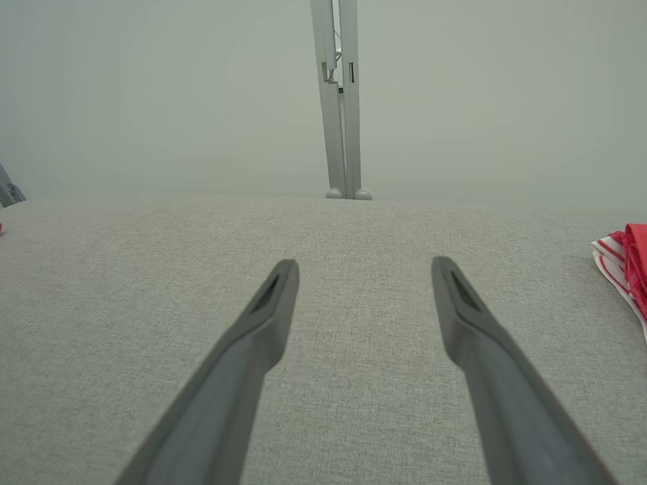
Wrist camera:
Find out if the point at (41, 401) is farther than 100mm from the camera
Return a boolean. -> True
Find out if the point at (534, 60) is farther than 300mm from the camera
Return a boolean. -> True
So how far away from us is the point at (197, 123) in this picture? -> About 764mm.
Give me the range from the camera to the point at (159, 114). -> About 775mm.
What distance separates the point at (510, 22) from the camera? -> About 509mm.
